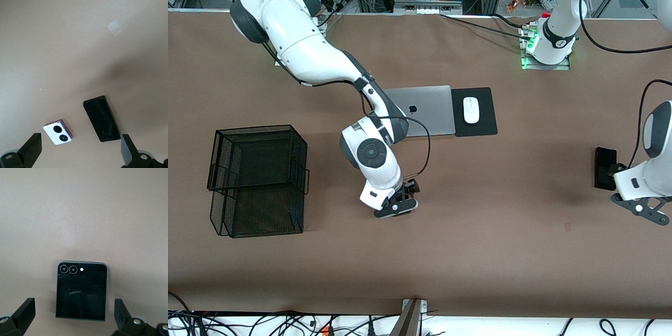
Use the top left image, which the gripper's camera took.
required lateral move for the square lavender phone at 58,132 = left
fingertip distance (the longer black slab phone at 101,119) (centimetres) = 26
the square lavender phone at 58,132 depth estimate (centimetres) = 46
